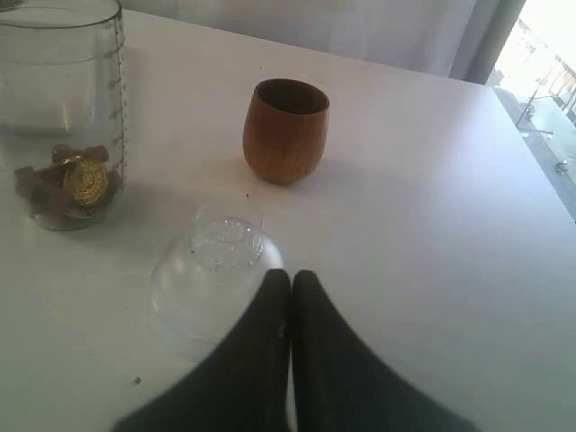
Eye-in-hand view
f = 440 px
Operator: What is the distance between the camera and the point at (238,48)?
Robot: 674 mm
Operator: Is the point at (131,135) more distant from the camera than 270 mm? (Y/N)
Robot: Y
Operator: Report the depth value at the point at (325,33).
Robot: 744 mm
